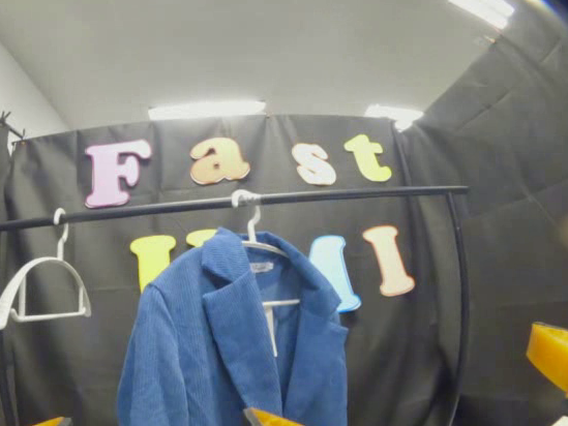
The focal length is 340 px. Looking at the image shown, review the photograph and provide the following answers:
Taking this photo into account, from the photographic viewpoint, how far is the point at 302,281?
555 mm

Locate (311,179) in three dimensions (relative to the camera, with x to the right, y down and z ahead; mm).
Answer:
(129, -165, 1455)

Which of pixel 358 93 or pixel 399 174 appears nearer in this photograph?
pixel 399 174

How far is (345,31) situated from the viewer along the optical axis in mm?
2221

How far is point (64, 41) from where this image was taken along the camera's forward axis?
189.0cm

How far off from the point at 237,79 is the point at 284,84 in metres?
0.423

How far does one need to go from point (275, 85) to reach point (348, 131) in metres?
1.571

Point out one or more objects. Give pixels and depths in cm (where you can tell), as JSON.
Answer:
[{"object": "blue corduroy jacket", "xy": [209, 390], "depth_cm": 36.8}, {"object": "empty white hanger", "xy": [39, 285]}, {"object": "black clothes rail", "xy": [209, 204], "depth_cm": 56.0}]

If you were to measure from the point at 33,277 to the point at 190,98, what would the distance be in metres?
2.503

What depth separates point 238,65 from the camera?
8.486 feet

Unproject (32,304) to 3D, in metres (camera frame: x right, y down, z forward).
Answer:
(-0.917, 0.391, 0.924)

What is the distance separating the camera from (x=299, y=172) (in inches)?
57.58

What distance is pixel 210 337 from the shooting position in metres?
0.397

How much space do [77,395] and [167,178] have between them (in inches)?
41.57

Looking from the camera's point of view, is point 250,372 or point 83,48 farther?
point 83,48

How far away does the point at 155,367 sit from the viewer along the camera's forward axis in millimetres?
312

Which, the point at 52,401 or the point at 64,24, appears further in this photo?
the point at 64,24

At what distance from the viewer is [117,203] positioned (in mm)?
1238
